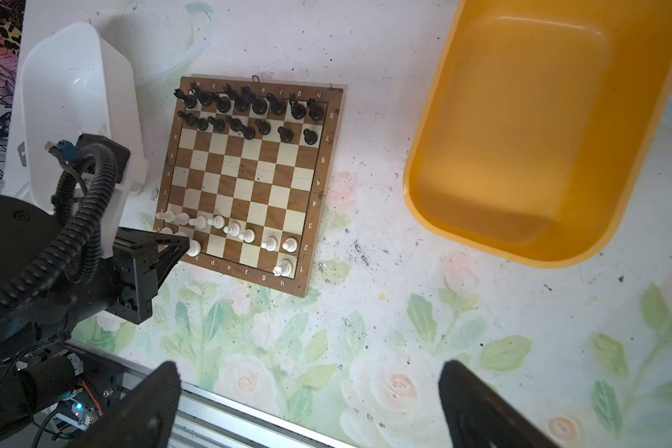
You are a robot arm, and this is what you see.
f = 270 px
The side of the gripper that the yellow tray at column 547, row 114 is on is the right.
Projected onto the approach axis, the distance from the fingertips to the yellow tray at column 547, row 114 comes to 22 centimetres.
To line the gripper up with the yellow tray at column 547, row 114 in its own frame, it must move 6 centimetres up.
